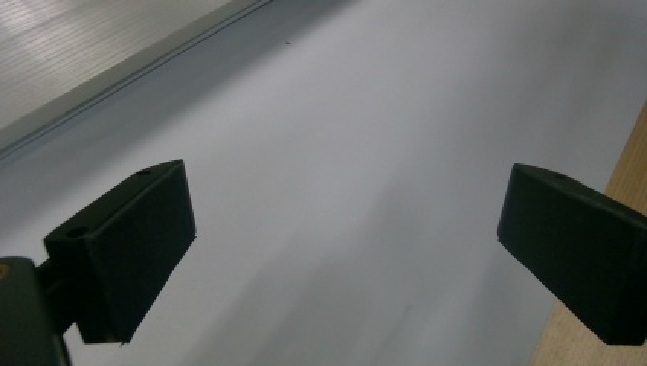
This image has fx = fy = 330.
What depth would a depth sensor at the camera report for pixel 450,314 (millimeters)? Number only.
129

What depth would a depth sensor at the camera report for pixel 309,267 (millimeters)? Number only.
139

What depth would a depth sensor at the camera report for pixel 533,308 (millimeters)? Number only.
132

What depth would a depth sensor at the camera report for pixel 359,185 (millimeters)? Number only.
161

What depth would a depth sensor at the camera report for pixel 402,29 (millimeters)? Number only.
231

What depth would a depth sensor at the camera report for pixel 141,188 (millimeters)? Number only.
76

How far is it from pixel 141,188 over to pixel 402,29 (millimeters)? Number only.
213

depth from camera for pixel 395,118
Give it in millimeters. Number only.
186

